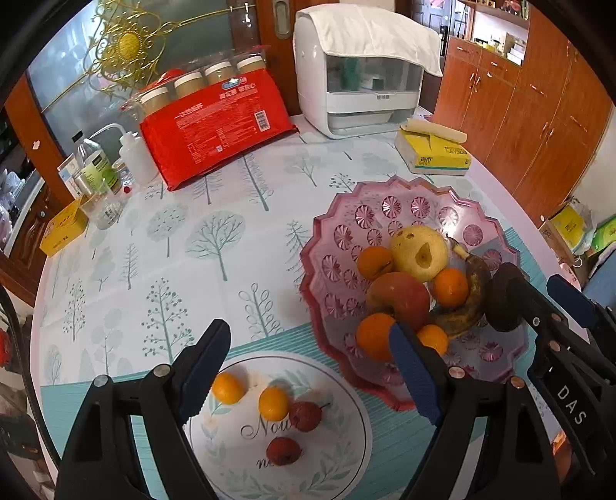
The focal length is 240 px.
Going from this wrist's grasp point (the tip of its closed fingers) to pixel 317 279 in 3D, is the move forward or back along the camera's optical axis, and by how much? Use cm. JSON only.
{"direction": "forward", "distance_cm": 8.7}

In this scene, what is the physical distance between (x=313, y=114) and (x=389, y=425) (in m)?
0.536

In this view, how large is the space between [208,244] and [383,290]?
24.4 centimetres

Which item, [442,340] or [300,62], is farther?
[300,62]

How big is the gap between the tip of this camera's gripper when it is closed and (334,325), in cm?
7.8

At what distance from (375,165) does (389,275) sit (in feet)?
0.883

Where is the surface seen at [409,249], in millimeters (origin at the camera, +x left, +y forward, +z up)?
(-111, 238, 12)

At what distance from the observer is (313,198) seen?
0.360 m

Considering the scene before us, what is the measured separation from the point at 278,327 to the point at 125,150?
46.9cm

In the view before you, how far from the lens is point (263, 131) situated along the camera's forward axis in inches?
16.24

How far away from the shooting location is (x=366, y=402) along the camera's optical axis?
209mm

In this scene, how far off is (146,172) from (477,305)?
630 millimetres

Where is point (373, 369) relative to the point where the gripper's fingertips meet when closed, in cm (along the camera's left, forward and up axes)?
(-5.6, 4.6, -5.5)

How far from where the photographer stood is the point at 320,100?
36.9 centimetres

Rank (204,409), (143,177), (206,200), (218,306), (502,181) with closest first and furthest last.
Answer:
(204,409) → (218,306) → (206,200) → (143,177) → (502,181)

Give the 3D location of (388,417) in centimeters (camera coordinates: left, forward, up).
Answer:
(-8.6, 19.8, -16.4)

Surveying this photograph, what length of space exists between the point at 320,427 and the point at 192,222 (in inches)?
13.39

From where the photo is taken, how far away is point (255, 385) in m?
0.224

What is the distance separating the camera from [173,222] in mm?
353

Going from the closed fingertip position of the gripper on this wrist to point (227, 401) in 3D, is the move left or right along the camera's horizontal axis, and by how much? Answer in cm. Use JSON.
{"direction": "left", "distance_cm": 7.8}

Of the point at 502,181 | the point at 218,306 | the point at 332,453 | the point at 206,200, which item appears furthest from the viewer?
the point at 502,181

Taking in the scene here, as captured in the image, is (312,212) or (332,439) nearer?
(332,439)

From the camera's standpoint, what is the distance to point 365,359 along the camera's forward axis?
0.184m

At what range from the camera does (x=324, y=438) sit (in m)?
0.191

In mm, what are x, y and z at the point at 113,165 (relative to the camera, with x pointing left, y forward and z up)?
(461, 389, 229)

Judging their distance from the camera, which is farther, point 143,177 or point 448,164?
point 143,177

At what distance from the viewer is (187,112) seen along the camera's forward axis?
1.027ft
